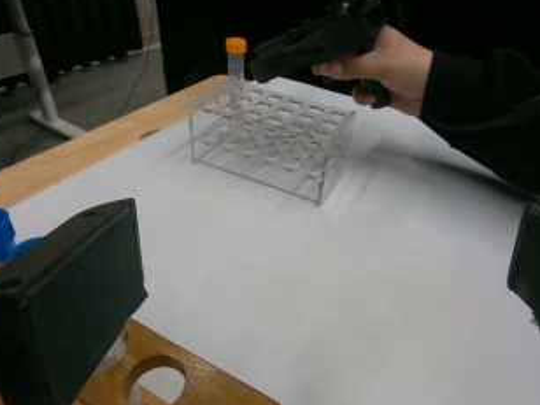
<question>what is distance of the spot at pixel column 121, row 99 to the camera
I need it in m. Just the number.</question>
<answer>2.026</answer>
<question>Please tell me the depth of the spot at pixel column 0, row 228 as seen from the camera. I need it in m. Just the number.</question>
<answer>0.160</answer>
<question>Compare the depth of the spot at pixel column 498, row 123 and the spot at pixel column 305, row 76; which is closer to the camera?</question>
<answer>spot at pixel column 498, row 123</answer>
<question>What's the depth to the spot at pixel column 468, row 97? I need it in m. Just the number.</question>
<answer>0.357</answer>
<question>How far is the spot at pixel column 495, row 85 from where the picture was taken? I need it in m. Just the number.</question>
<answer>0.342</answer>
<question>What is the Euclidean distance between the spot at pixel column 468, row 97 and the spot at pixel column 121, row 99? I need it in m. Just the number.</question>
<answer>1.977</answer>
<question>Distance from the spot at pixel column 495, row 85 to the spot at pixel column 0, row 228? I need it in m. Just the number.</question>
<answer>0.387</answer>
